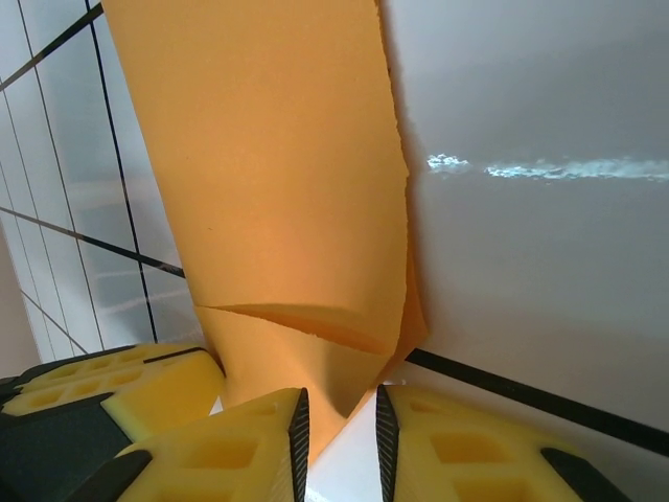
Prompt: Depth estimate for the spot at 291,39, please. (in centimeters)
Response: 8.8 centimeters from the camera.

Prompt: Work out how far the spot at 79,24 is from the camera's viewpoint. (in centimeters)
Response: 17.2 centimeters.

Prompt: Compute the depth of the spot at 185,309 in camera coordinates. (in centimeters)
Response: Somewhere near 16.8 centimeters.

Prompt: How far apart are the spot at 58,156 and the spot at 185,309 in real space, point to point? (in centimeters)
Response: Looks like 15.3 centimeters.

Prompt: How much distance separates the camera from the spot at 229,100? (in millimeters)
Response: Close to 109 millimeters.

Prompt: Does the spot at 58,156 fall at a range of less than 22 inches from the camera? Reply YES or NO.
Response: YES

